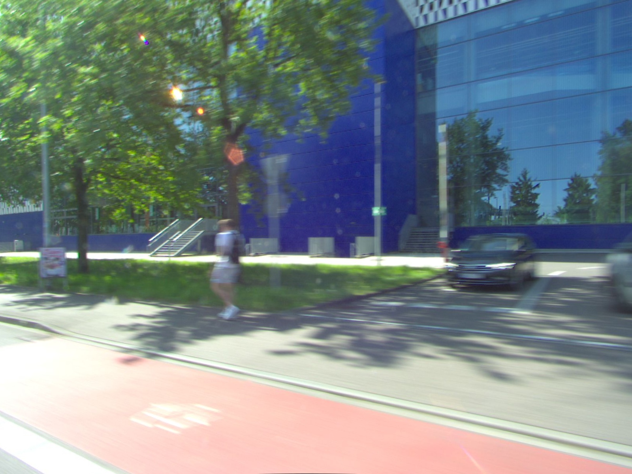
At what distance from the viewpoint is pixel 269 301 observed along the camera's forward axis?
8.17 metres

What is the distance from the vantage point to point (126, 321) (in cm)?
725

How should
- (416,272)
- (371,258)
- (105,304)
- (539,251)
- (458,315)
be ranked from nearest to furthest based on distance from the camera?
(458,315) → (105,304) → (416,272) → (371,258) → (539,251)

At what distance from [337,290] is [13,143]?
1505 cm

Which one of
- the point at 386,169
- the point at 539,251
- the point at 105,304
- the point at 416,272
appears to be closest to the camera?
the point at 105,304

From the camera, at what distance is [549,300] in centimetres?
875

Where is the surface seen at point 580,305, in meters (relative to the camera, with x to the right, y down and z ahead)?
(5.42, 1.36, 8.08)

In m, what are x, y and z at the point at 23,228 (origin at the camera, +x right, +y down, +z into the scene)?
(-38.34, -1.04, 49.75)

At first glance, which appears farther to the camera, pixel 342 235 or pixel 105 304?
pixel 342 235

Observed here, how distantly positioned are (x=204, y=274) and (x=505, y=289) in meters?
11.5

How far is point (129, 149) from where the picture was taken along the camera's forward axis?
10.5m

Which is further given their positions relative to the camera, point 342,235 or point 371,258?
point 342,235

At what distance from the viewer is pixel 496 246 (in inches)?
514

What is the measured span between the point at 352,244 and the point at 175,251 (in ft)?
42.9

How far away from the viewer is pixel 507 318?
6.75m

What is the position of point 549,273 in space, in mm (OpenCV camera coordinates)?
(9045, 1350, 15245)

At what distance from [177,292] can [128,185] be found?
602 inches

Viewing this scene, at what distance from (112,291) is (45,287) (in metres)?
3.23

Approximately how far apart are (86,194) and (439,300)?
16582 mm

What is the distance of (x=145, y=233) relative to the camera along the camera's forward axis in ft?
122

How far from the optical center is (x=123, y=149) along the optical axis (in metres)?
10.2

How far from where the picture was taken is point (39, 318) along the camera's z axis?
7.33 m

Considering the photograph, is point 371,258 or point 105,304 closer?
point 105,304
